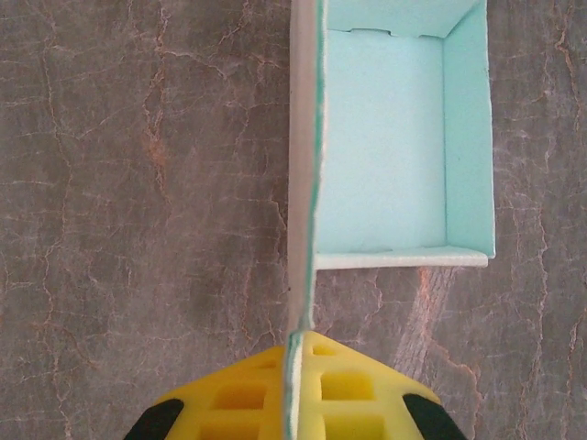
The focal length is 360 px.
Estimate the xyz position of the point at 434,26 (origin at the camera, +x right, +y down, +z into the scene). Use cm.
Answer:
(8.9, -12.0, 22.0)

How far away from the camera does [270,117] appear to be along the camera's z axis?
220 millimetres

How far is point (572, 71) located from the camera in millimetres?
247

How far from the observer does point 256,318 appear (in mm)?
212

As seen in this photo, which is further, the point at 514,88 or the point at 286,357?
the point at 514,88

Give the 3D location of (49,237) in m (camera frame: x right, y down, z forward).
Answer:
(-0.135, 0.010, 0.201)

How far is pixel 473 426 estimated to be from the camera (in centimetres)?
22.4

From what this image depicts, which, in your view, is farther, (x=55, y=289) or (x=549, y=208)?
(x=549, y=208)

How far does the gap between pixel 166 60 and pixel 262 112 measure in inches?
2.56

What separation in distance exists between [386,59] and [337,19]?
0.128ft

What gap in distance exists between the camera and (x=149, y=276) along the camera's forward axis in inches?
8.12

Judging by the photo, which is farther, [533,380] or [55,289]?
[533,380]

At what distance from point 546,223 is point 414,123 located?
0.369ft

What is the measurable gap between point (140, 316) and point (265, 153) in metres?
0.119

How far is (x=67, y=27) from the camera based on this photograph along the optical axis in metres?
0.209

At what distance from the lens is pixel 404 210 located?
22.2 centimetres

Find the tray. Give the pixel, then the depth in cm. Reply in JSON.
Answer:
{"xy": [385, 156], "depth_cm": 22.2}

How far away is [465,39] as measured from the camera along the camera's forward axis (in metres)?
0.214
